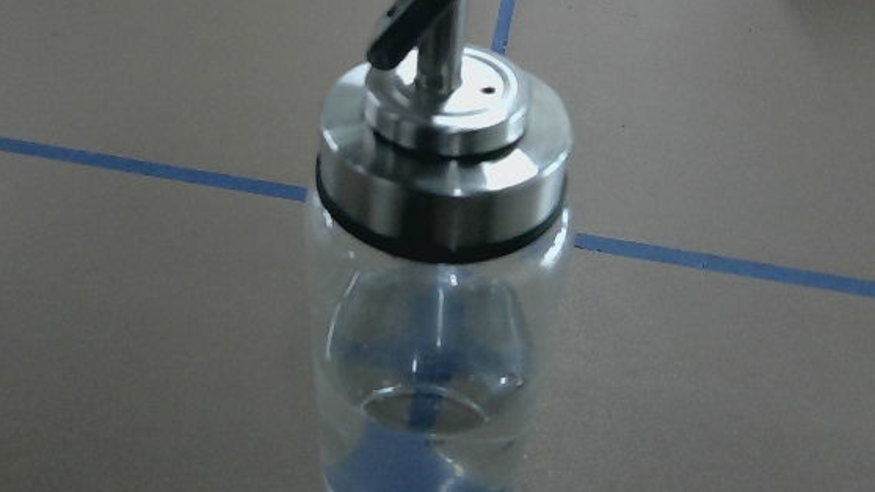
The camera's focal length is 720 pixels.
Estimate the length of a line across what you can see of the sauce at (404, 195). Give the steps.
True span: about 5.3 cm
Edge pixels: (309, 194), (566, 198)
Apparent span = sqrt((566 - 309)^2 + (198 - 194)^2) = 257 px
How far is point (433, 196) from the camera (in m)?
0.130
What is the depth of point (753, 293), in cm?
33.1
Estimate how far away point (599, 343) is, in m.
0.305
